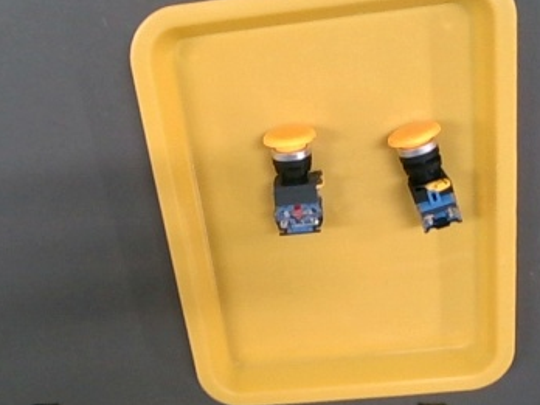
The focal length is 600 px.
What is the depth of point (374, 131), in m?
0.458
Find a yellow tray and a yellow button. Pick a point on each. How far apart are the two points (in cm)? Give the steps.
Yellow tray: at (365, 308), depth ≈ 51.4 cm
Yellow button: at (292, 137), depth ≈ 43.5 cm
Difference across the image ≈ 15.1 cm
Depth difference = 51.4 − 43.5 = 7.9 cm
Straight-line distance = √(difference across the image² + depth difference²) = √(15.1² + 7.9²) = 17.0 cm
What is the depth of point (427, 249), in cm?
49.1
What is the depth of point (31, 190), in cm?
49.7
